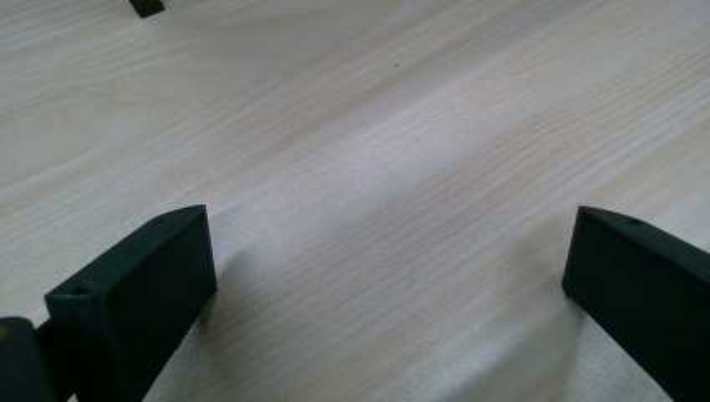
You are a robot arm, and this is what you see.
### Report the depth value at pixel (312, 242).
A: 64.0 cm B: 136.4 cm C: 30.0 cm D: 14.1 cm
D: 14.1 cm

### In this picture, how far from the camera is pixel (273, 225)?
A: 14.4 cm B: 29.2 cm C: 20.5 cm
A: 14.4 cm

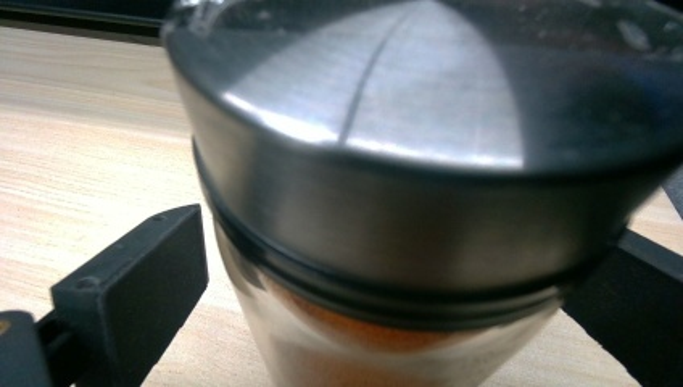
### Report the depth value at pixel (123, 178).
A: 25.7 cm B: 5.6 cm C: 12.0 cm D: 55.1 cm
A: 25.7 cm

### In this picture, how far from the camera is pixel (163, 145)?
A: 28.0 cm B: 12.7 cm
A: 28.0 cm

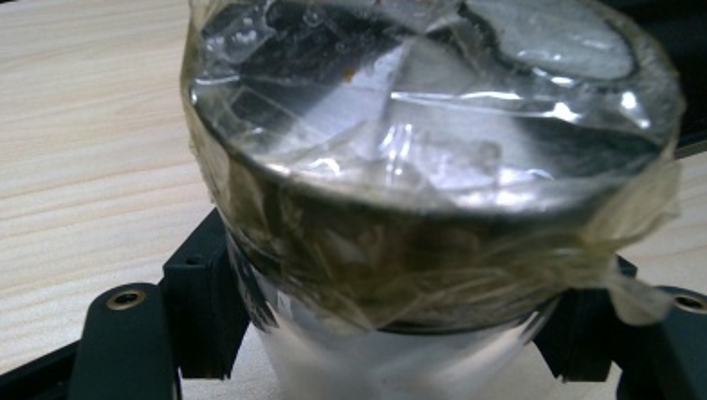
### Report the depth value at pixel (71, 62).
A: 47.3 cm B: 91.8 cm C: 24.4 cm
C: 24.4 cm

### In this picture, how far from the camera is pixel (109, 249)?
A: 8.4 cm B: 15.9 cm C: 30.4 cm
B: 15.9 cm

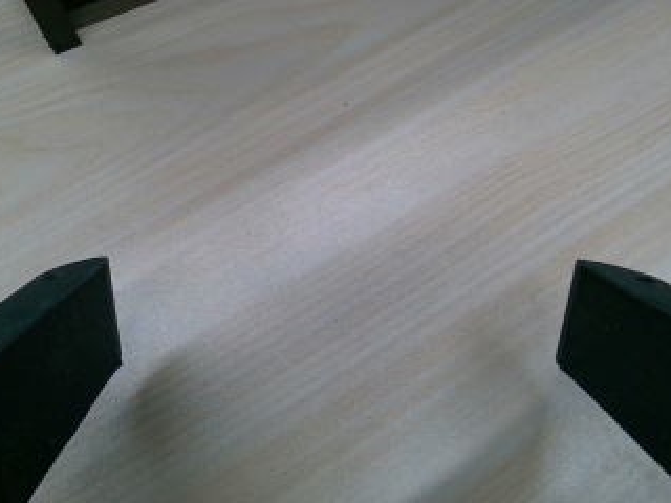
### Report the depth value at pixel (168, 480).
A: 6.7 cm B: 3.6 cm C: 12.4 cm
C: 12.4 cm

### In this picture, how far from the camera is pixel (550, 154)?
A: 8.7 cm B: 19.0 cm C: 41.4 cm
B: 19.0 cm

